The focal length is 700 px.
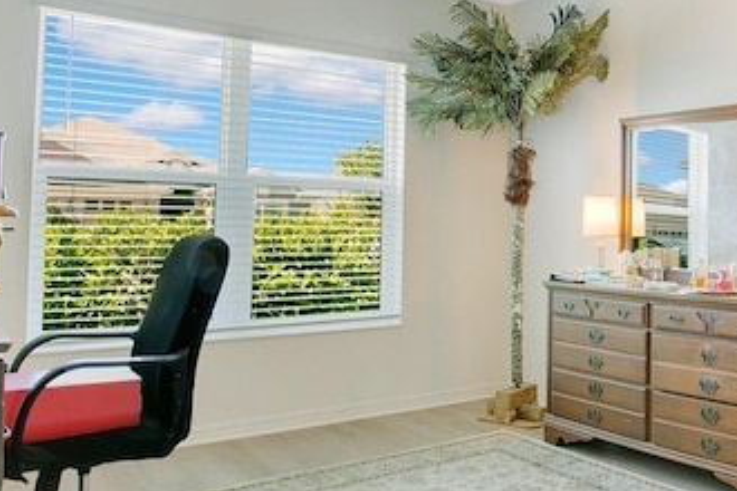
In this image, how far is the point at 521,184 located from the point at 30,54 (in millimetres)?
2656

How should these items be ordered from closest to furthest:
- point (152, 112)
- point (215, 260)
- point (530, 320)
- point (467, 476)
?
point (215, 260) < point (467, 476) < point (152, 112) < point (530, 320)

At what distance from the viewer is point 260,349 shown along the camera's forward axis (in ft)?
13.6

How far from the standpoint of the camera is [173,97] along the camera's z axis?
13.1ft

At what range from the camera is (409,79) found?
14.1 ft

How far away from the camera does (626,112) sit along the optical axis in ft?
13.0

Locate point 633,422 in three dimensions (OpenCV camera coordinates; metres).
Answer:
(1.30, 0.88, 3.27)

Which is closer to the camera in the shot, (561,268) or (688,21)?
(688,21)

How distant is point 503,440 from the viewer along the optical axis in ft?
12.5

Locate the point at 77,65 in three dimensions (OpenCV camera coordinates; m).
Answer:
(-1.40, -0.89, 3.81)

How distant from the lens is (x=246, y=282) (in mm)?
4161

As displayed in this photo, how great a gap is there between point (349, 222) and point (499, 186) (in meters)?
1.16

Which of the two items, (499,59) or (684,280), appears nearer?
(684,280)

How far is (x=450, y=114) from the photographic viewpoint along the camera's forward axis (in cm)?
437

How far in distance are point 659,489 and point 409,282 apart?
2.12 metres

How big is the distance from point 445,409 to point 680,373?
1835mm

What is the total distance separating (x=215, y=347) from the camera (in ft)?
13.3

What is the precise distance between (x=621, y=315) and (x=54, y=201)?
112 inches

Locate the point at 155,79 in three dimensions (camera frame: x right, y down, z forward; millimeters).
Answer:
(-1081, -876, 3964)

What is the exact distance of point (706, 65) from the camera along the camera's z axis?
3480mm

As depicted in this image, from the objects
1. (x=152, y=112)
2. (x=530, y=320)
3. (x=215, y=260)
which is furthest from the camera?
(x=530, y=320)

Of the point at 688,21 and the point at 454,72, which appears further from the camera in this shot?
the point at 454,72

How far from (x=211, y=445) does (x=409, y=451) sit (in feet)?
3.51
